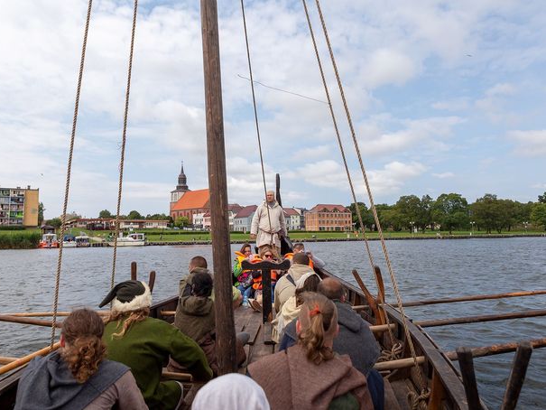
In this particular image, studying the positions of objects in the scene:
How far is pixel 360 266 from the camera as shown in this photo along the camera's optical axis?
1369 inches

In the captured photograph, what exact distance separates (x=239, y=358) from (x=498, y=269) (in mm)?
31101

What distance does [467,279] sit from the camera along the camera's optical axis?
24.8m

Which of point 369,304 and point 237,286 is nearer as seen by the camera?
point 369,304

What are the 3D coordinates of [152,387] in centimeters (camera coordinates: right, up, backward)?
(-80, -122, -291)

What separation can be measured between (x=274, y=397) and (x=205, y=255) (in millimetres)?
56967

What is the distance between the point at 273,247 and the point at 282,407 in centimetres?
725

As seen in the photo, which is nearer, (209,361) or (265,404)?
(265,404)

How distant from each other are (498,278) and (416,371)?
24343 millimetres

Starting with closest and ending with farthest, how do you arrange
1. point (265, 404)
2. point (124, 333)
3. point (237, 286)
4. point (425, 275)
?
point (265, 404) → point (124, 333) → point (237, 286) → point (425, 275)

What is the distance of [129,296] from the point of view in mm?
2865

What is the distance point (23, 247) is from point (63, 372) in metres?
75.3

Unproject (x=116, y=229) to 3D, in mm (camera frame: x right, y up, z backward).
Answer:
(-1813, -291, -5080)

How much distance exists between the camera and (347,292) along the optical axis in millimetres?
9334

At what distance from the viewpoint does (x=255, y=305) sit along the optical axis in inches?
285

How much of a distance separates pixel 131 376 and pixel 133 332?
592 mm

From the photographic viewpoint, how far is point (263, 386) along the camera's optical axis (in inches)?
84.8

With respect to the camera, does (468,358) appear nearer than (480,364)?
Yes

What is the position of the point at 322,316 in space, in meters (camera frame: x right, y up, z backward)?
(0.25, -0.57, -2.20)

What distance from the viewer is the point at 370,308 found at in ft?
22.0

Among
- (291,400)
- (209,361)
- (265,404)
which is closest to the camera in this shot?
(265,404)

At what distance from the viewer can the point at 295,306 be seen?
379 centimetres

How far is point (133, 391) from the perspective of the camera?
225 cm
